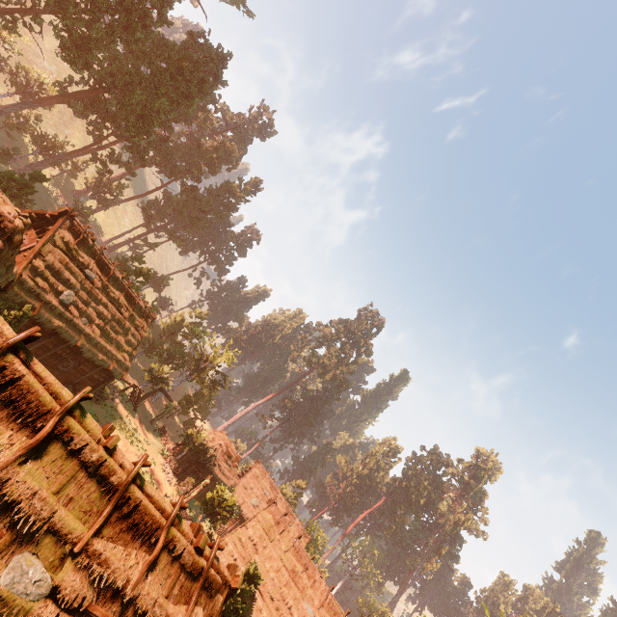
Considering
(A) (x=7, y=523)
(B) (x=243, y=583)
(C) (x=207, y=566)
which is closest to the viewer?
(A) (x=7, y=523)

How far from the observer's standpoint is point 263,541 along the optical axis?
2334 cm

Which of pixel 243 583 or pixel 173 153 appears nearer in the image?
pixel 243 583

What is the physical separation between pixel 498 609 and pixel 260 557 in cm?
9644

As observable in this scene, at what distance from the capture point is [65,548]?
6.22 meters

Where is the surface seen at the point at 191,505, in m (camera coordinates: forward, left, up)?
(33.62, 12.77, -21.49)

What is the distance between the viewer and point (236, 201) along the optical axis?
66.2 m

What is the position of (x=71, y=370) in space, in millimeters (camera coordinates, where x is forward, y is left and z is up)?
(23172, 17777, -4671)

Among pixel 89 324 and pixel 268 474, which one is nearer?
pixel 89 324

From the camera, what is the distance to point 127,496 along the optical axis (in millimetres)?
7363

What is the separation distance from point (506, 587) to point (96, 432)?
11355 cm

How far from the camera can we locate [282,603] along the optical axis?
20906 millimetres

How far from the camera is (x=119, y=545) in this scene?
7074 mm

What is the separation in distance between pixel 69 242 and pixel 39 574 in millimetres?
19838

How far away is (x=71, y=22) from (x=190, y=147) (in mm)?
27191

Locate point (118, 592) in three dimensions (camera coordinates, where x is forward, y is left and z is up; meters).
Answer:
(6.80, 4.19, -6.26)

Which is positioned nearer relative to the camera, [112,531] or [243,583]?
[112,531]

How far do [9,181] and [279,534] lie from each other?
3775cm

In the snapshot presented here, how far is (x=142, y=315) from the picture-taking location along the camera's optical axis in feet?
92.9

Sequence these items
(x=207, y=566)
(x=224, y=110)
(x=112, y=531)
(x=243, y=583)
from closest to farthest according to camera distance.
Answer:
1. (x=112, y=531)
2. (x=207, y=566)
3. (x=243, y=583)
4. (x=224, y=110)

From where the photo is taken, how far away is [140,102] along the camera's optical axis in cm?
3769

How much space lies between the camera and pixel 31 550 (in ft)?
19.1

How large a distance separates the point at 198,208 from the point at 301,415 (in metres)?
52.9
